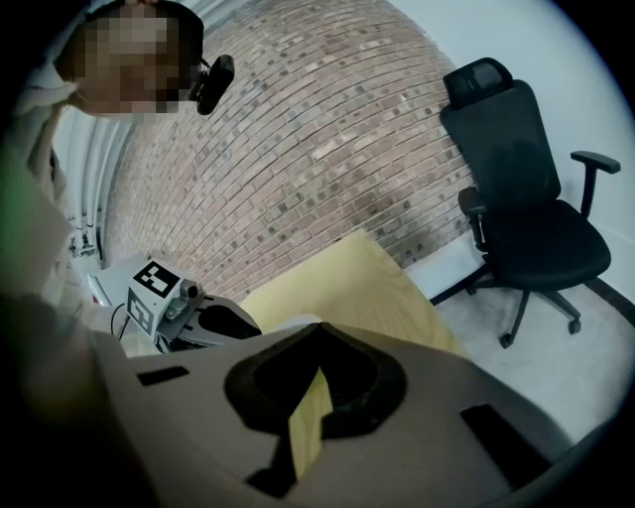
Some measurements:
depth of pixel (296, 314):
30.0 centimetres
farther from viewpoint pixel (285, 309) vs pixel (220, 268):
Pixel (220, 268)
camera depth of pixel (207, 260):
88.7 centimetres
